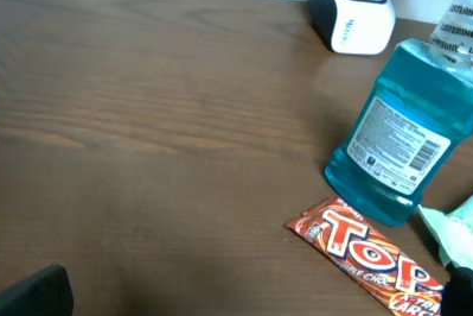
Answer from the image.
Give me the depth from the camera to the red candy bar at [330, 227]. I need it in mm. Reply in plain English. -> Roughly 272 mm from the viewpoint.
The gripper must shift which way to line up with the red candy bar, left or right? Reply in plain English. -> Pretty sure it's right.
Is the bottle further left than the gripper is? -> No
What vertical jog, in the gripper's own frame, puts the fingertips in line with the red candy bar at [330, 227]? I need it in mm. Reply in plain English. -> It's 95 mm down.
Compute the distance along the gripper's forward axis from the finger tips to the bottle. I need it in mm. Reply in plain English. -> 158 mm in the pointing direction.
